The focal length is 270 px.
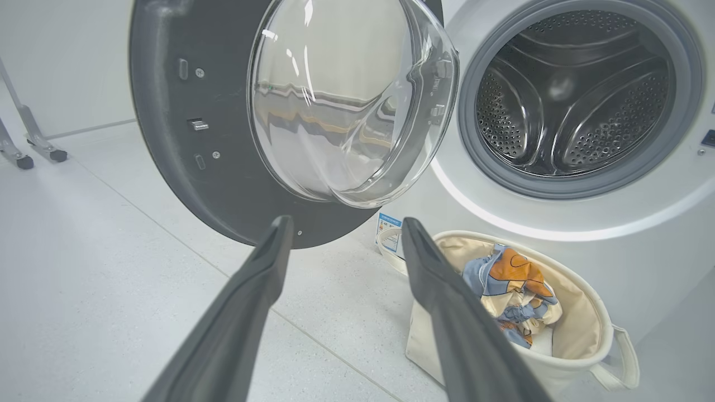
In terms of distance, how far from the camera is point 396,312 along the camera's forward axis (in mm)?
683

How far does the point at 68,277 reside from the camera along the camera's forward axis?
28.94 inches

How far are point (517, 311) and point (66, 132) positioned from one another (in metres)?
2.31

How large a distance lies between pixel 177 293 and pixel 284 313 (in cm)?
29.0

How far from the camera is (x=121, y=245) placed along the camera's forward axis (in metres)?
0.85

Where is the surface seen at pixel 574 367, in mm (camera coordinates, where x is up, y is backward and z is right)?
(-228, -356, 291)

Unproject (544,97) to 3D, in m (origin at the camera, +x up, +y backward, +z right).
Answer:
(0.279, -0.762, 0.529)

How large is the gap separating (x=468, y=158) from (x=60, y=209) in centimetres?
145.9

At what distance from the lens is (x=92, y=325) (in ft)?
2.01

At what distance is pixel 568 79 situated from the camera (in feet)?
2.31

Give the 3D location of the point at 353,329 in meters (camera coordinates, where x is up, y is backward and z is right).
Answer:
(-0.307, -0.639, -0.006)

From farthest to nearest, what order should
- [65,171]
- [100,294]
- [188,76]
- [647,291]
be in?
[65,171] → [100,294] → [647,291] → [188,76]

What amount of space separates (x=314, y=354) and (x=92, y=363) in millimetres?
455

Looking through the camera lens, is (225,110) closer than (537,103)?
Yes

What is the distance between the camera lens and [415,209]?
2.333 feet

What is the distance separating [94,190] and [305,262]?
1.04 m

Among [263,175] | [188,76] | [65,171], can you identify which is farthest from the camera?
[65,171]

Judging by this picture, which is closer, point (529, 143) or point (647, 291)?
point (647, 291)

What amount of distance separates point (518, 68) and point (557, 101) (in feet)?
0.46

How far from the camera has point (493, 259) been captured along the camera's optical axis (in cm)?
49.1

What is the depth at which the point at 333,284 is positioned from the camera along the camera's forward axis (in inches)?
29.71

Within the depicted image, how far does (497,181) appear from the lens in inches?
22.69

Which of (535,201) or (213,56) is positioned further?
(535,201)
